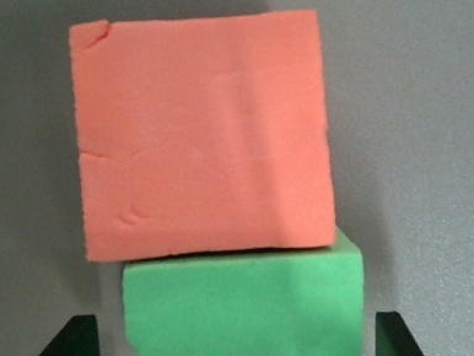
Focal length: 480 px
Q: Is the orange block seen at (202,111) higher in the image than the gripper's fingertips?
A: yes
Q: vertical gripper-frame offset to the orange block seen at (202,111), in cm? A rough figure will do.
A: up 7 centimetres
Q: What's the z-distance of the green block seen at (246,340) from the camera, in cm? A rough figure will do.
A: 11 centimetres
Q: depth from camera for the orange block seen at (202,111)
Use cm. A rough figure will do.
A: 11 centimetres
